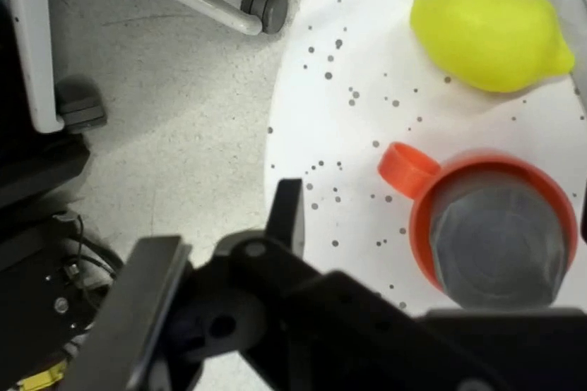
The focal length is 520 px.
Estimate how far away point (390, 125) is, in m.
0.224
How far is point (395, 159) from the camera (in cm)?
21.1
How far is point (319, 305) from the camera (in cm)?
8.8
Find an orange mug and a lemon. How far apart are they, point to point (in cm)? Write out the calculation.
Orange mug: pixel (410, 171), depth ≈ 20.5 cm
Lemon: pixel (482, 21), depth ≈ 17.5 cm
Gap in the image plane ≈ 5.7 cm
Depth gap = 20.5 - 17.5 = 3.0 cm
Distance = √(gap in the image plane² + depth gap²) = √(5.7² + 3.0²) = 6.4 cm
